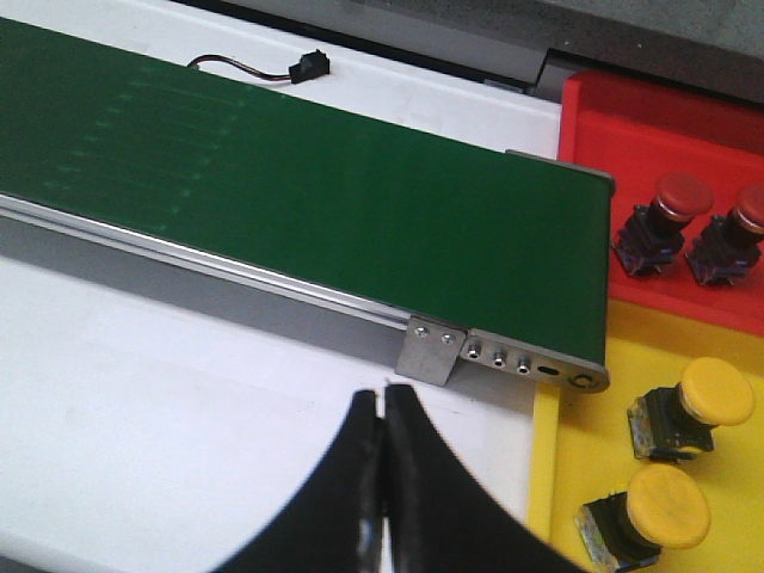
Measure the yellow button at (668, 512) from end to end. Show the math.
Actual size ≈ 3.7 cm
Endpoints: (668, 466), (668, 547)
Apparent size = 547 - 466 = 81 px
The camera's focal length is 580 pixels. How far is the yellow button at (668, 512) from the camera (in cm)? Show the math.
Depth = focal length × actual size / apparent size = 580 × 3.7 / 81 = 26.5 cm
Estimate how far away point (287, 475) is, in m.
0.343
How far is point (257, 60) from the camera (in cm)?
55.8
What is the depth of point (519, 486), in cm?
35.3
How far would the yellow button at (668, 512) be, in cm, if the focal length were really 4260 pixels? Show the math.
Depth = focal length × actual size / apparent size = 4260 × 3.7 / 81 = 194.6 cm
